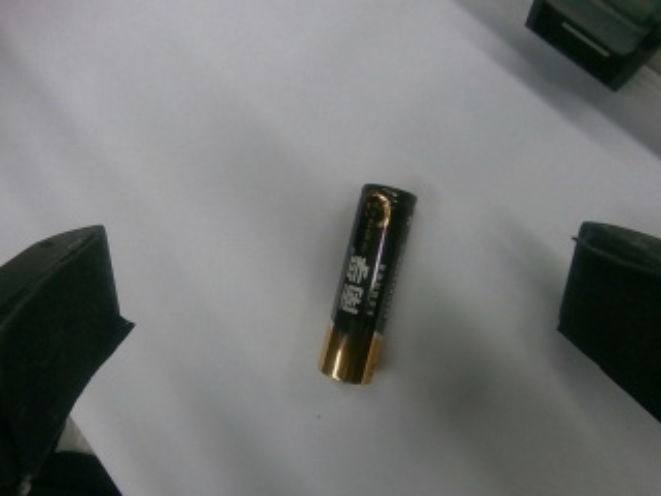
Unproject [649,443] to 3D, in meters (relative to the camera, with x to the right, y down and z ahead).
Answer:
(0.072, 0.044, 0.106)

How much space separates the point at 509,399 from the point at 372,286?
0.145 ft

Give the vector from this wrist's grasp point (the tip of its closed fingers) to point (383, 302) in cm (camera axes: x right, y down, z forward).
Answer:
(1.0, 0.7, -0.1)

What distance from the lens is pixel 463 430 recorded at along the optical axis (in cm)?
11.6

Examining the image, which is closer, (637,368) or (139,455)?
(637,368)

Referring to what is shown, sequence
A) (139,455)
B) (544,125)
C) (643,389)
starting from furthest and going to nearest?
1. (139,455)
2. (544,125)
3. (643,389)

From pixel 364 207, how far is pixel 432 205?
0.065 feet

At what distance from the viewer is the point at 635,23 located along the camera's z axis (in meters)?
0.09

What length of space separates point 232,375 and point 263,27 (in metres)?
0.10

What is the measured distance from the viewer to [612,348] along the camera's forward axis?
0.08 m

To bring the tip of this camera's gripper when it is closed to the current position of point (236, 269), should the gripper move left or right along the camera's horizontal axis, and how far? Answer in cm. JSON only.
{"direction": "left", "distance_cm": 3.1}

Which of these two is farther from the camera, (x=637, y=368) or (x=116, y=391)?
(x=116, y=391)

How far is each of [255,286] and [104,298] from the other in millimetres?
54

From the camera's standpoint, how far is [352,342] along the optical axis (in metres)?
0.11

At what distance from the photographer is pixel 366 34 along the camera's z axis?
0.411 ft

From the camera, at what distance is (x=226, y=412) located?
132mm

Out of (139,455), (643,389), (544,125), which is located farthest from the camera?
(139,455)

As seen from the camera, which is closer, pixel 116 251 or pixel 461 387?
pixel 461 387

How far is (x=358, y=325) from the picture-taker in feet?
0.36

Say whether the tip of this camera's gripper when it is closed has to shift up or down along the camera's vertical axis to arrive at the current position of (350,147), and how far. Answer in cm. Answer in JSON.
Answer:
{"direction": "up", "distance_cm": 3.4}

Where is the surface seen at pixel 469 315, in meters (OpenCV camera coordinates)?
(0.035, 0.017, 0.116)

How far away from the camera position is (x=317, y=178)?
0.13 metres

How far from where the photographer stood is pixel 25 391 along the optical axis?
59mm

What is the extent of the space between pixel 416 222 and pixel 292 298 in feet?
0.13

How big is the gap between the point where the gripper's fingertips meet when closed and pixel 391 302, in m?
0.02

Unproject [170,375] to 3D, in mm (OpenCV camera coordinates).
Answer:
(-50, 40, 137)

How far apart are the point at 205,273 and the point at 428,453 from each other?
80 millimetres
